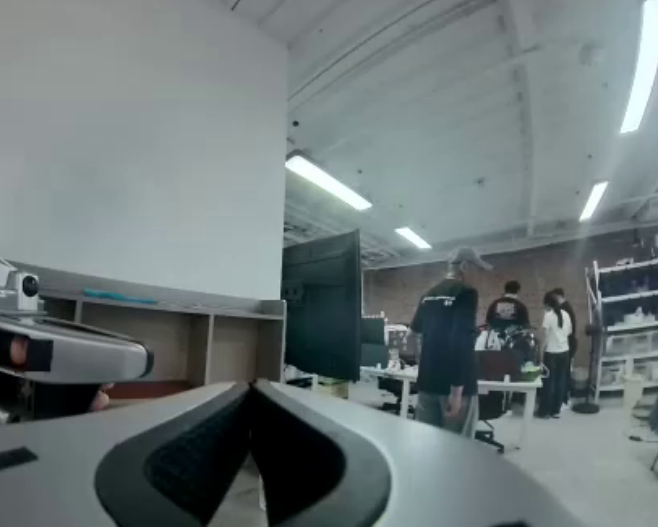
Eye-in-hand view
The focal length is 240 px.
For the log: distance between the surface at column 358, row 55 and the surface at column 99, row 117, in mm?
Approx. 1636 mm.

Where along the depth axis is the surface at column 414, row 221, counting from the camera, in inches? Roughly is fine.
Approx. 168 in.

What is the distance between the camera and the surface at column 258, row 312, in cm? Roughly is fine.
Approx. 83 cm.

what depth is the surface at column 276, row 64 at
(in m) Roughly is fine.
Approx. 1.17 m.

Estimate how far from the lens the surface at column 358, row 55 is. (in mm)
Approx. 1411 mm.

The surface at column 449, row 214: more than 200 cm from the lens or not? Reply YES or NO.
YES.

